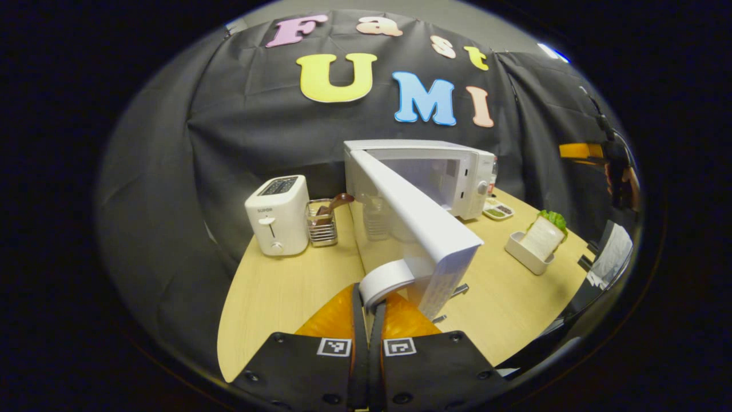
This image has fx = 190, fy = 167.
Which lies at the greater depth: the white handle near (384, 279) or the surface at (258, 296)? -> The surface at (258, 296).
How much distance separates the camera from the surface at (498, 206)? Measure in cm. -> 65.6 cm.
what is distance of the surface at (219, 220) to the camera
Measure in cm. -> 68.4 cm.
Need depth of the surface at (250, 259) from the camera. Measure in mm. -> 427 mm.
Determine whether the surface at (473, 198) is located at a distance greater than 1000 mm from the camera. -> No.
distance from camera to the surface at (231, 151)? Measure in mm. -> 555 mm.
